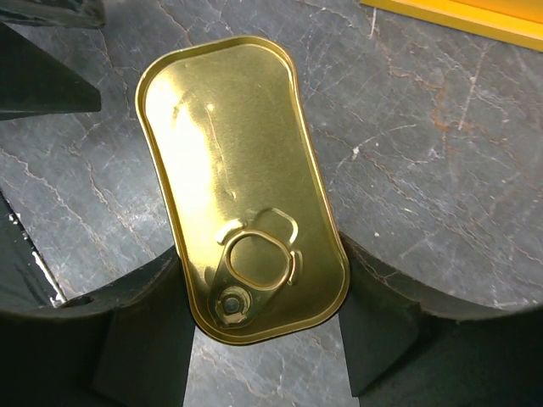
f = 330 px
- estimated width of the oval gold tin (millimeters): 53
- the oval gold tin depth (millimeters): 111
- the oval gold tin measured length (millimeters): 103
